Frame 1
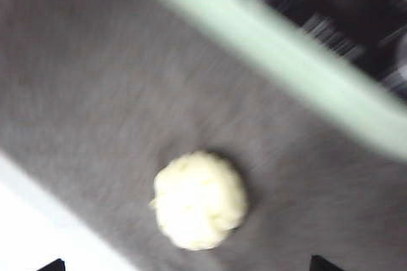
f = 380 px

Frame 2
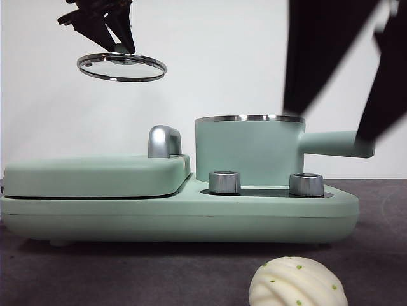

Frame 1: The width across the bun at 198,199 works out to 6 cm.
